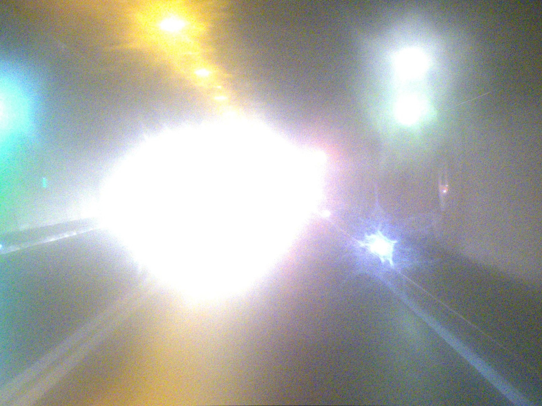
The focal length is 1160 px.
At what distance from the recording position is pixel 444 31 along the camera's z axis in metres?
21.6

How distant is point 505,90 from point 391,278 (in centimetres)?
340

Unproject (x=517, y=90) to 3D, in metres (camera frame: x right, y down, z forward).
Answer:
(3.62, -1.65, 17.02)

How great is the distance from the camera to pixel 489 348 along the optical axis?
1049 centimetres

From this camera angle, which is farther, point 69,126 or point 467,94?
point 69,126

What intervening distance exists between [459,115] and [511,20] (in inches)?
243

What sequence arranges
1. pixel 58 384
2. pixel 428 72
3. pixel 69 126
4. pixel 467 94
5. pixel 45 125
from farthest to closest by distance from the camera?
pixel 69 126 > pixel 45 125 > pixel 428 72 > pixel 467 94 > pixel 58 384

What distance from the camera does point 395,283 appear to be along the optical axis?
57.1 ft

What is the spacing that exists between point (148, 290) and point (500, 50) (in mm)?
6309

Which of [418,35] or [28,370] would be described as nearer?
[28,370]

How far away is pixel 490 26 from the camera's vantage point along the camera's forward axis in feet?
57.6

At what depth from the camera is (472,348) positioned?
10.8 m

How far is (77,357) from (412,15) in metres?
14.9

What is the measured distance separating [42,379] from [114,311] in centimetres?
457

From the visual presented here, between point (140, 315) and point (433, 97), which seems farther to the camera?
point (433, 97)

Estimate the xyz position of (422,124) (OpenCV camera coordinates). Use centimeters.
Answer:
(344, -177, 2634)

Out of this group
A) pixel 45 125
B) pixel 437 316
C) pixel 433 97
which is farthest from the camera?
pixel 45 125

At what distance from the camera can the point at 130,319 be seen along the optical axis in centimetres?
1284

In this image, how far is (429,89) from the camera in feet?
84.0

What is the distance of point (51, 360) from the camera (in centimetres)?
980

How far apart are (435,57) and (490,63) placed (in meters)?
5.28

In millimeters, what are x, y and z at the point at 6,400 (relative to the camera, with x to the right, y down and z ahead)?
(-1874, 1390, 8249)

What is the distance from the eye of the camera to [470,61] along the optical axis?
65.9 ft
